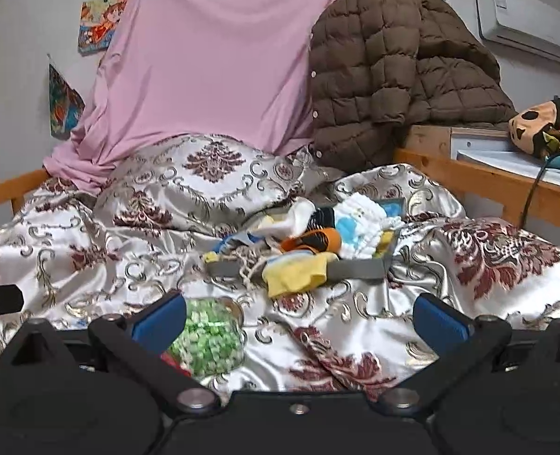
<question>Which one's further back, the spot at pixel <108, 301> or the spot at pixel <334, 180>? Return JSON.</question>
<answer>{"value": "spot at pixel <334, 180>"}</answer>
<question>Quick one: depth of the spot at pixel <360, 241>? In centimeters, please. Return JSON.</question>
<answer>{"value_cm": 57.4}</answer>
<question>What's the distance to the spot at pixel <476, 6> from the camera position? In centimeters, please. Return JSON.</question>
<answer>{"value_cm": 130.4}</answer>
<question>What is the depth value of the spot at pixel <21, 89>? In centimeters, please. Return JSON.</question>
<answer>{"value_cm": 120.4}</answer>
<question>300 cm — is the spot at pixel <25, 161> closer than that to the camera? Return JSON.</question>
<answer>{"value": true}</answer>
<question>Quick one: depth of the spot at pixel <364, 9>? In centimeters, please. Return JSON.</question>
<answer>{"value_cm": 89.7}</answer>
